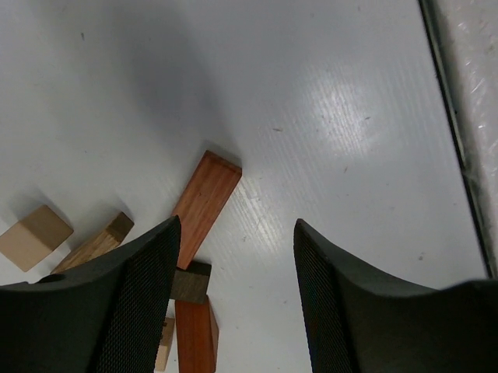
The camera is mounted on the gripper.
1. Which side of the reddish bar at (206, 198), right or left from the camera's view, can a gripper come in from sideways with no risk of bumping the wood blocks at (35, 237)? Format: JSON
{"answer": "right"}
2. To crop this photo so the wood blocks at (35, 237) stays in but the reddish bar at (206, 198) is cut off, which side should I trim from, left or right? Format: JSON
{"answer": "right"}
